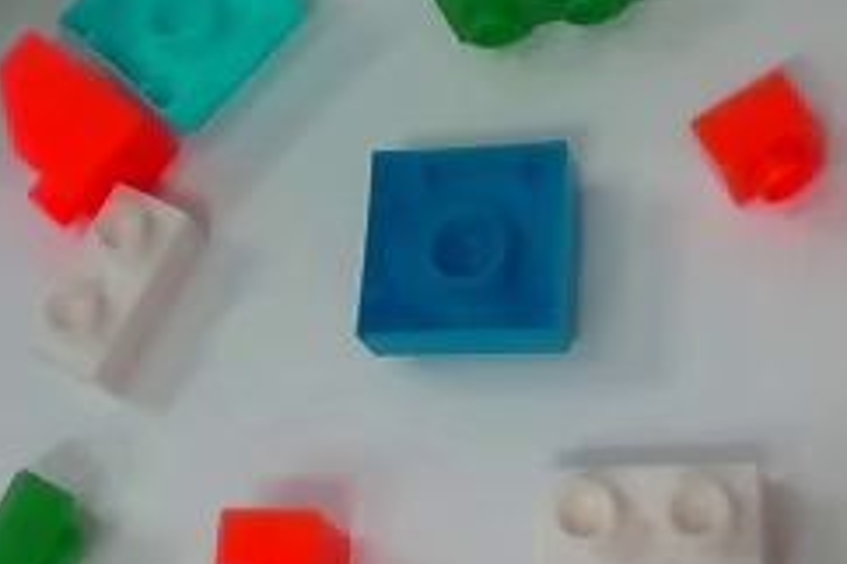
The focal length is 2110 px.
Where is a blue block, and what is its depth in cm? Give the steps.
Position in the image: (463, 243)
Opposite edges: (365, 246), (579, 246)
Apparent size = 579 - 365 = 214 px
Physical size ≈ 3.4 cm
Distance = focal length * physical size / apparent size = 2110 * 3.4 / 214 = 33.5 cm
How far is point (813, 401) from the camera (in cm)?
30.7
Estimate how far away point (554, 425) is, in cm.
32.0
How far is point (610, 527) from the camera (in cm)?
30.0
